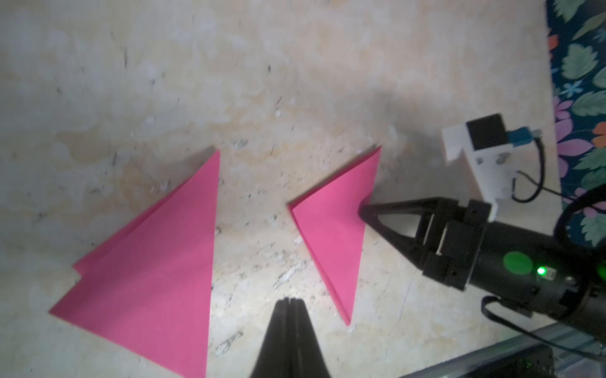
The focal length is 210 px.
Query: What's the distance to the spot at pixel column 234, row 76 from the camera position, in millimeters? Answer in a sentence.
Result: The spot at pixel column 234, row 76 appears at a camera distance of 218 millimeters.
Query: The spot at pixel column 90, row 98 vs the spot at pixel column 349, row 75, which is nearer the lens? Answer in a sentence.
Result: Between the spot at pixel column 90, row 98 and the spot at pixel column 349, row 75, the one that comes first in depth is the spot at pixel column 90, row 98.
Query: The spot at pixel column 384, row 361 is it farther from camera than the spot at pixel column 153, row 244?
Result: Yes
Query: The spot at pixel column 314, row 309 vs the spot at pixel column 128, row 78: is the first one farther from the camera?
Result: Yes
